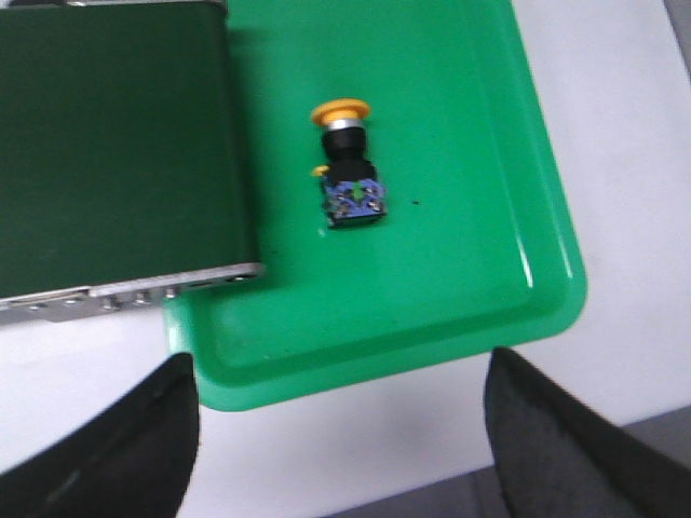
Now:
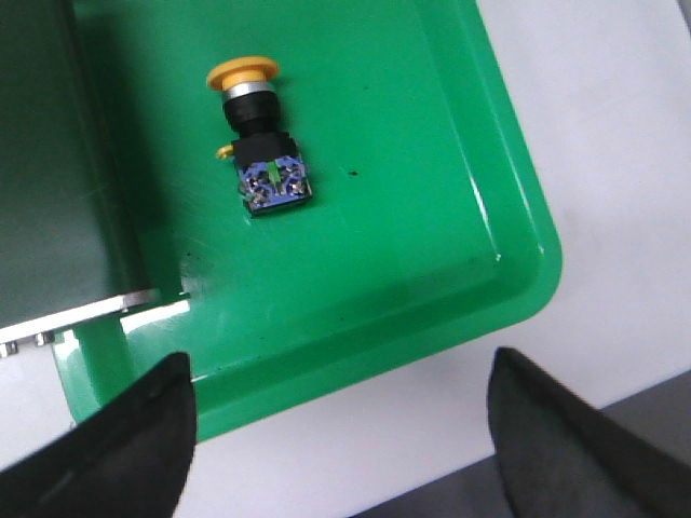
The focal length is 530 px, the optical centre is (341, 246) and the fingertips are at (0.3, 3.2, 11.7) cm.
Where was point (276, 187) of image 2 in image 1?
[358, 203]
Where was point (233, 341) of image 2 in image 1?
[302, 327]
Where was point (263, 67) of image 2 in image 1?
[358, 108]
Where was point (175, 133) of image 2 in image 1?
[278, 154]
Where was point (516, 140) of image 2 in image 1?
[556, 187]
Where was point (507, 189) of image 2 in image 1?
[545, 228]
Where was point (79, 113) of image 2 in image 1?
[228, 123]
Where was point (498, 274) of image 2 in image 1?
[529, 299]
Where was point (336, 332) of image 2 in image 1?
[387, 332]
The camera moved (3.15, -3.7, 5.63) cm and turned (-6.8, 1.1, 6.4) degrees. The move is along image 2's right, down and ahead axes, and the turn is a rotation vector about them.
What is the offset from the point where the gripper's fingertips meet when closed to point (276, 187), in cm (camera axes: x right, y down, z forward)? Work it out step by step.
Same point in image 1: (358, 203)
Lens distortion: small
With the camera's turn undone = (358, 203) rotated by (6.8, -1.1, -6.4) degrees = (339, 138)
Disparity in x = 339 - 276 = 63 px
Pixels from centre = 339 - 341 = -2 px
Depth = (focal length * move right - pixels from centre * move ahead) / disparity = (530 * 3.15 - (-2) * 5.63) / 63 = (1669.5 - (-11.26)) / 63 = 1680.76 / 63 = 26.7 cm
Right of the camera = (x - centre x) * depth / focal length = (276 - 341) * 26.7 / 530 = -3.3 cm
Down from the camera = (y - centre y) * depth / focal length = (187 - 246) * 26.7 / 530 = -3.0 cm
Offset = (right, down, depth) - fingertips = (-3.3, -3.0, 26.7) - (0.3, 3.2, 11.7) = (-3.6, -6.2, 15.0) cm
Between the fingers? no
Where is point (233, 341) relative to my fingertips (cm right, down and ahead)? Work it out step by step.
Same point in image 1: (302, 327)
Lens distortion: small
With the camera's turn undone = (302, 327) rotated by (6.8, -1.1, -6.4) degrees = (298, 268)
Disparity in y = 268 - 341 = -73 px
Pixels from centre = 268 - 246 = 22 px
Depth = (focal length * move down - pixels from centre * move ahead) / disparity = (530 * (-3.7) - 22 * 5.63) / (-73) = (-1961 - 123.86) / (-73) = -2084.86 / (-73) = 28.6 cm
Right of the camera = (x - centre x) * depth / focal length = (233 - 341) * 28.6 / 530 = -5.8 cm
Down from the camera = (y - centre y) * depth / focal length = (341 - 246) * 28.6 / 530 = 5.1 cm
Offset = (right, down, depth) - fingertips = (-5.8, 5.1, 28.6) - (0.3, 3.2, 11.7) = (-6.1, 1.9, 16.9) cm
Between the fingers? no
